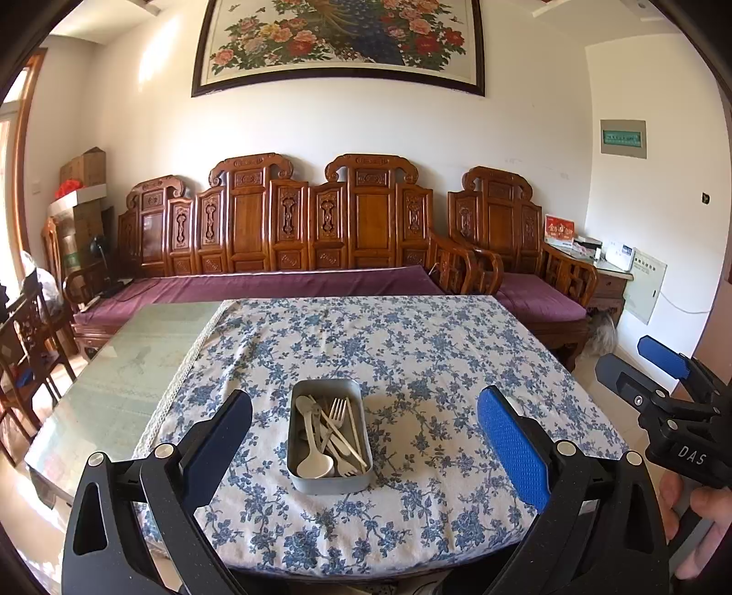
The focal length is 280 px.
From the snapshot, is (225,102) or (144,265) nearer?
(225,102)

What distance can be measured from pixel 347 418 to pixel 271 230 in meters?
1.281

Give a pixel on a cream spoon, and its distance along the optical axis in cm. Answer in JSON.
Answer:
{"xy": [315, 462], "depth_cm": 37.4}

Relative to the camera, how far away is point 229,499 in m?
0.319

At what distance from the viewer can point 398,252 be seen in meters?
1.567

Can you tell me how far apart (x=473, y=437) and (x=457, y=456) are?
54 millimetres

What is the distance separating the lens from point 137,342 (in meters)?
0.646

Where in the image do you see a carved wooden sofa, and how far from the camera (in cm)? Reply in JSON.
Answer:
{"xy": [321, 229], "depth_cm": 150.4}

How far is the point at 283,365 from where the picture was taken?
24.55 inches

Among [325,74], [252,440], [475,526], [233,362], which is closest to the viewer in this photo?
[475,526]

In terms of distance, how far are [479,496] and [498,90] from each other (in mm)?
2067

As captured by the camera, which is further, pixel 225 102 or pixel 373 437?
pixel 225 102

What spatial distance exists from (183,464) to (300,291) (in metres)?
1.238

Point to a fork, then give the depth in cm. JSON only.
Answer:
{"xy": [336, 413], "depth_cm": 47.9}

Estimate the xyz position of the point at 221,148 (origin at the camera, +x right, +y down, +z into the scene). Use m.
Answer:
(-0.864, -0.974, 1.314)

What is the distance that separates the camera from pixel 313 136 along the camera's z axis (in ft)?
4.457

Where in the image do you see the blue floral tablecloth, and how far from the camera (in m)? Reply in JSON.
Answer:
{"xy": [412, 367], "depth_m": 0.635}

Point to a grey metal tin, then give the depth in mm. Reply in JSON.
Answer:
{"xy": [328, 481], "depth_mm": 331}

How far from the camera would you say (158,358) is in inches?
23.52

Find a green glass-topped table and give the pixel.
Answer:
[128,367]

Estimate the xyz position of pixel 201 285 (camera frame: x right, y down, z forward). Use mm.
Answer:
(-873, -140, 1316)

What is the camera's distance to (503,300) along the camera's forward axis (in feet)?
3.813

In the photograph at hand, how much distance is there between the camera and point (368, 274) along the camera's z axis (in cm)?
146.9
